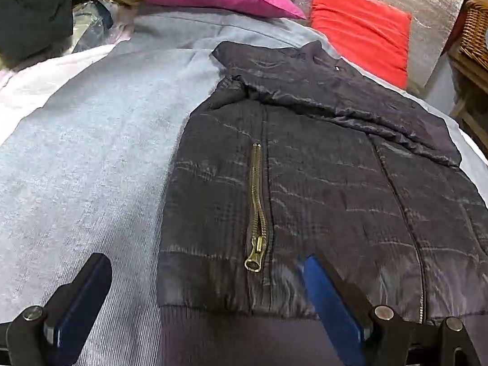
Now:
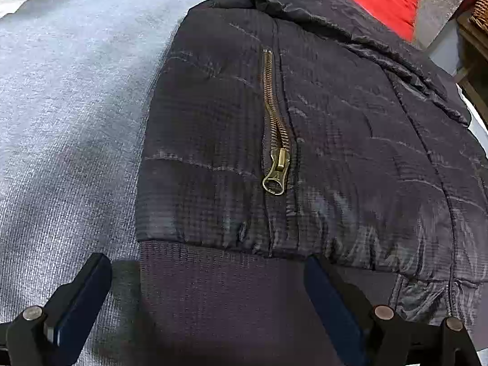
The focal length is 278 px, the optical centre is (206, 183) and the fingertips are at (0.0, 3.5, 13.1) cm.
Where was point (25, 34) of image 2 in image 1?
[57, 134]
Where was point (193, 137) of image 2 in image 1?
[194, 234]
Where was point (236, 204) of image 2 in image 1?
[223, 281]
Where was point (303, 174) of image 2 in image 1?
[276, 254]
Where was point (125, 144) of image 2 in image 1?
[147, 239]
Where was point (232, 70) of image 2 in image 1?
[225, 172]
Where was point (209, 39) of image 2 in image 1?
[207, 145]
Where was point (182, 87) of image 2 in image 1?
[186, 194]
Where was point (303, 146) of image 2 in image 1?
[278, 231]
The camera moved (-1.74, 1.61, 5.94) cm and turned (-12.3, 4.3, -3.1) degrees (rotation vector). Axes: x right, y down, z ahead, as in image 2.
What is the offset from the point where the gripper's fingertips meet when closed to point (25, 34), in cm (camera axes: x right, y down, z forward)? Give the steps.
Match in image 1: (57, 134)
Lens distortion: too large to triangulate
Depth ≈ 19.2 cm
Right of the camera ≈ -17.0 cm
Down from the camera ≈ -14.0 cm
From the fingertips = (right, down, depth) - fingertips = (-17.0, -14.0, 19.2) - (0.0, 3.5, 13.1) = (-17.0, -17.5, 6.1) cm
Between the fingers? no
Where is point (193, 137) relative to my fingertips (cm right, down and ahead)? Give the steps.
Match in image 1: (194, 234)
Lens distortion: small
With the camera's turn undone = (194, 234) rotated by (12.3, -4.3, 3.1) degrees = (172, 173)
Disparity in y = 173 - 137 = 36 px
Pixels from centre = 173 - 183 = -10 px
Depth = (focal length * move down - pixels from centre * move ahead) / disparity = (278 * 1.61 - (-10) * 5.94) / 36 = (447.58 - (-59.4)) / 36 = 506.98 / 36 = 14.1 cm
Right of the camera = (x - centre x) * depth / focal length = (193 - 206) * 14.1 / 278 = -0.7 cm
Down from the camera = (y - centre y) * depth / focal length = (137 - 183) * 14.1 / 278 = -2.3 cm
From the fingertips = (right, down, depth) - fingertips = (-0.7, -2.3, 14.1) - (0.0, 3.5, 13.1) = (-0.7, -5.8, 1.0) cm
Between the fingers? no
